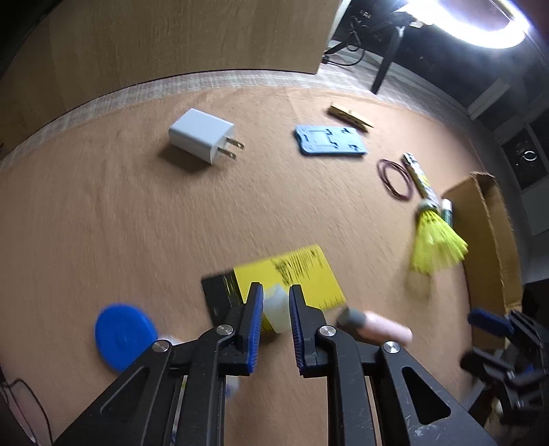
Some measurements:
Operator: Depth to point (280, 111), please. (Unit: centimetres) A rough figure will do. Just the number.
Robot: 21
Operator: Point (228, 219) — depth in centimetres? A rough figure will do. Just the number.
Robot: 16
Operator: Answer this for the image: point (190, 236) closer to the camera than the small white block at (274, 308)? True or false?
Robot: False
